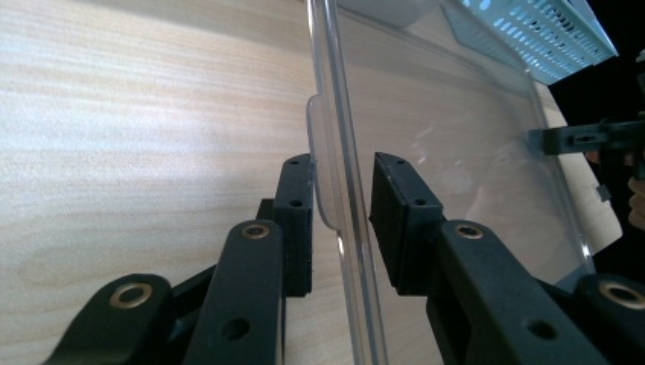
| measured depth of the light wooden table at pixel 136,137 | 0.112 metres |
| distance from camera to the blue perforated basket at pixel 543,34 | 0.352 metres |
| the surface at 64,187 range from camera | 0.095 metres |
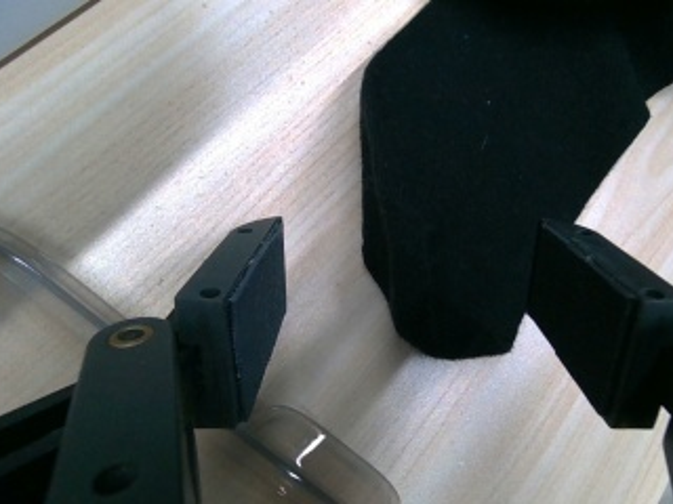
| measured depth of the surface at 495,402 | 0.127 metres |
| distance from camera to the surface at 322,179 | 0.127 metres |
| the surface at 72,57 range from camera | 0.118 metres |
